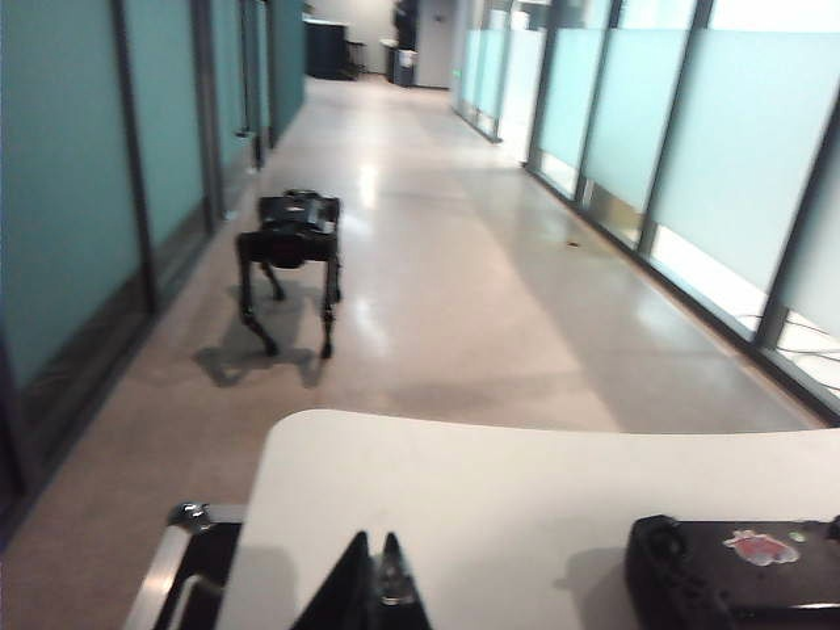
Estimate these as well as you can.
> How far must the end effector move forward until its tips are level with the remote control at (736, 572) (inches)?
8.7 in
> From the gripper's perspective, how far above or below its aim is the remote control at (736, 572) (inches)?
down: 11.2 in
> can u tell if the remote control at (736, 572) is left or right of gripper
right
